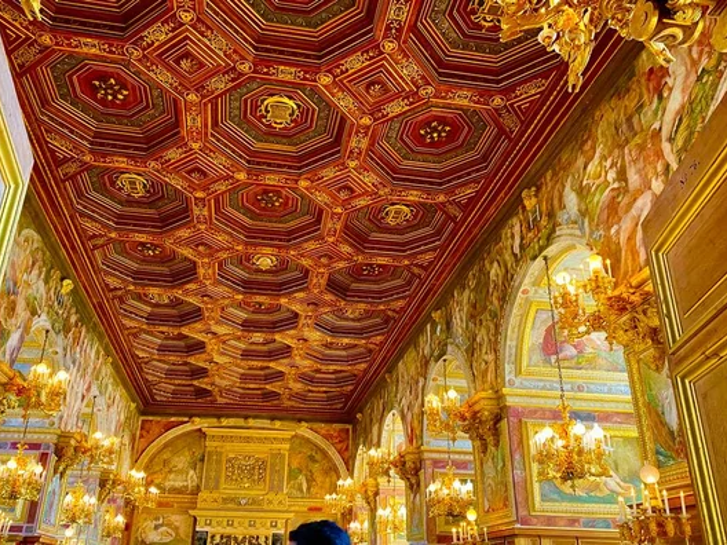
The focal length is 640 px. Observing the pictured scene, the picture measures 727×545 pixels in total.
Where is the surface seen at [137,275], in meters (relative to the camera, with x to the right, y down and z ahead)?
(-4.63, 0.07, 13.04)

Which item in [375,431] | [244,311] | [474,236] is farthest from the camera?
[375,431]

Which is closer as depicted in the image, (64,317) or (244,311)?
(64,317)

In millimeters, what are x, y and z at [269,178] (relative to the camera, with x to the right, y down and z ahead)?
(-1410, -1409, 9563)

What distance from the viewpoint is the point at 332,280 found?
531 inches

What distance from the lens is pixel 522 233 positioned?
895 centimetres

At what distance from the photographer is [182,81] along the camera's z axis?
25.1 ft

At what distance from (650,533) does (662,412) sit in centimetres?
103

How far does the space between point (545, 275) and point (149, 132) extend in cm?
576

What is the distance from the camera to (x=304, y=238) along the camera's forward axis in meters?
11.4

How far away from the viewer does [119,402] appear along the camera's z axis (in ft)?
60.5

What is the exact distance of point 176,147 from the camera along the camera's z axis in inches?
351

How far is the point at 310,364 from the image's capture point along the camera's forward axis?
1827 centimetres

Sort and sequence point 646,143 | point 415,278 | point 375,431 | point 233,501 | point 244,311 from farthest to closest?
point 233,501 > point 375,431 > point 244,311 > point 415,278 > point 646,143

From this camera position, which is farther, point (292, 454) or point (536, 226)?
point (292, 454)

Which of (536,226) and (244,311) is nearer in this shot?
(536,226)

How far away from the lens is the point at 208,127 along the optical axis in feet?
28.1

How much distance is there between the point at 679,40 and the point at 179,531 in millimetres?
23152

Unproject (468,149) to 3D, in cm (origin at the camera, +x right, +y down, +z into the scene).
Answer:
(148, -173, 906)

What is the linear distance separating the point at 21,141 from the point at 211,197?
7143 millimetres

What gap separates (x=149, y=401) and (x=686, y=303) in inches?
849

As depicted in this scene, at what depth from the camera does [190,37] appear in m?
7.03

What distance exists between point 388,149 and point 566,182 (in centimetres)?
257
